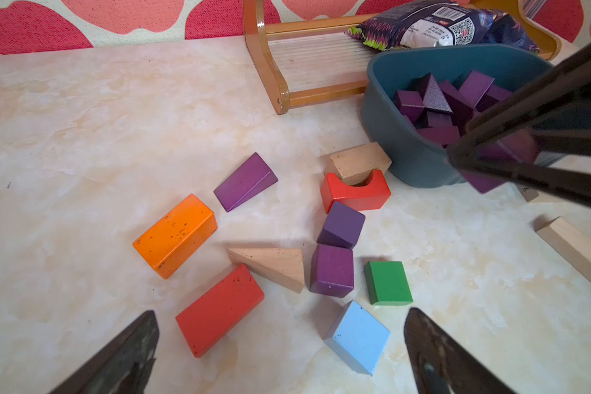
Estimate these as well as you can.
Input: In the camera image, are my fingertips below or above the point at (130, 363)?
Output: above
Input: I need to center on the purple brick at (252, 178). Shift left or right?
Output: left
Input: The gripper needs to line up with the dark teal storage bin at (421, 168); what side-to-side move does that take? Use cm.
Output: 13.5 right
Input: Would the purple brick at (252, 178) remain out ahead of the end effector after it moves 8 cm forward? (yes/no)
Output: yes
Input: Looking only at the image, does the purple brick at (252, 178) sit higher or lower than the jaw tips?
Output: higher
